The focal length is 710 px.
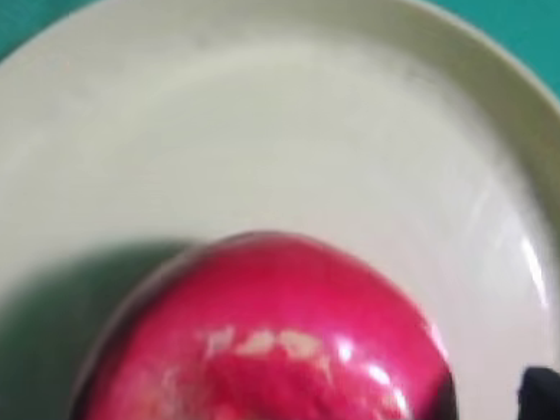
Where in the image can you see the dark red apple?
(267, 414)

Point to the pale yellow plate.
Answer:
(254, 105)

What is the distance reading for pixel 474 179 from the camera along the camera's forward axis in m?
0.189

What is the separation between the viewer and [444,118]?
0.622 feet

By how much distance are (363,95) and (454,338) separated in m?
0.068

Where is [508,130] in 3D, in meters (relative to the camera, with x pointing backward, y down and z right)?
(-0.187, -0.021, 0.059)

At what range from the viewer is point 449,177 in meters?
0.189

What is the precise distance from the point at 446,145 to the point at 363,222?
0.098 feet

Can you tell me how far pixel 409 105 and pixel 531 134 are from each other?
3.1cm

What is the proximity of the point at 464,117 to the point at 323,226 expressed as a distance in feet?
0.153

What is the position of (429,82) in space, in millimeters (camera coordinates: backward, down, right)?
(-188, -33, 39)

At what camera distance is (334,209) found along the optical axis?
0.187 metres

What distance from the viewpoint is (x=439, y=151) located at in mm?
189

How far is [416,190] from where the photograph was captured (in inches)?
7.41

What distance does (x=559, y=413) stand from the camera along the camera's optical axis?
105mm

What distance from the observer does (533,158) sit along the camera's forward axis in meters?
0.187
